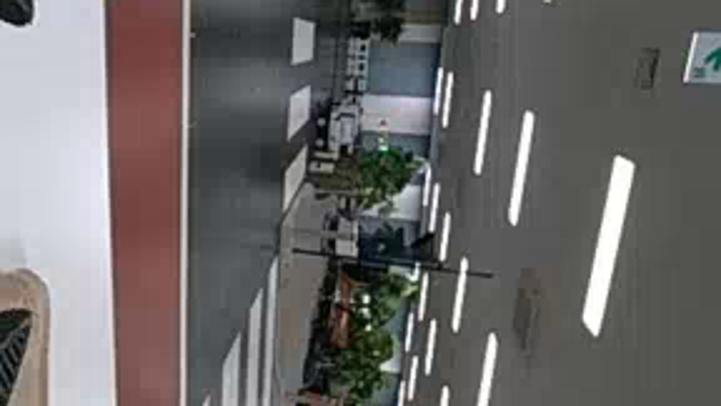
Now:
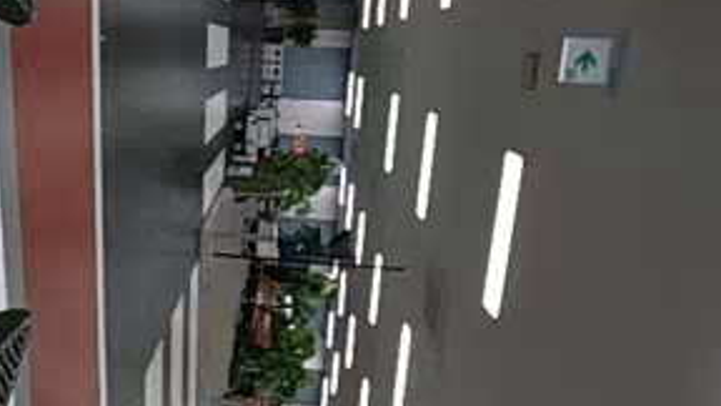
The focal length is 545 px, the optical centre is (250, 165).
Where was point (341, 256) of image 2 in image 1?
[424, 259]
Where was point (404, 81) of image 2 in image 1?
[498, 78]
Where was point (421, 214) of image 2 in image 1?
[514, 219]
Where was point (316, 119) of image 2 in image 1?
[402, 116]
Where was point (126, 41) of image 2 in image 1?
[214, 38]
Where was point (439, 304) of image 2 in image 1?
[530, 315]
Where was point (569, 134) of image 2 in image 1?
[693, 139]
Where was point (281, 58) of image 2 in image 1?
[367, 54]
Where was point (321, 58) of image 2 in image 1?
[409, 54]
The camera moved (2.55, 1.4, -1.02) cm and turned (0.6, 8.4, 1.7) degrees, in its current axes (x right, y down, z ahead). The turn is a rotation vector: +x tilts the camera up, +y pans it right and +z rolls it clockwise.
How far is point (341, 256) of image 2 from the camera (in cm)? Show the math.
In image 1: (424, 259)
Lens distortion: small
With the camera's turn undone = (424, 259) rotated by (-0.6, -8.4, -1.7) degrees = (342, 258)
Disparity in y = 258 − 256 = 2 px, too small to triangulate
Depth by eye ≈ 676.3 cm
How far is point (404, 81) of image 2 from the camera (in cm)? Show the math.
In image 1: (498, 78)
Lens distortion: small
With the camera's turn undone = (498, 78) rotated by (-0.6, -8.4, -1.7) degrees = (404, 82)
Disparity in y = 82 − 81 = 1 px, too small to triangulate
Depth by eye ≈ 799.4 cm
